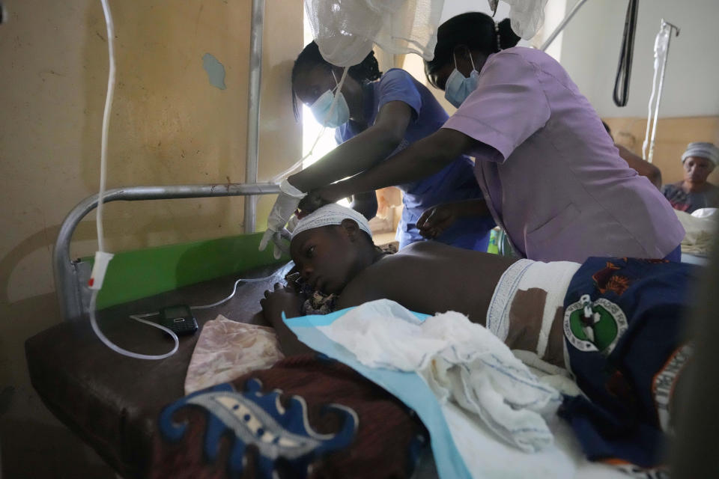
Q: How long would a straight line from the face mask at (326, 107) to the white head wrap at (331, 218) be?
A: Best guess: 1.2 ft.
Q: Out of the face mask at (326, 107) and the white head wrap at (331, 218), which one is the farther away?
A: Probably the face mask.
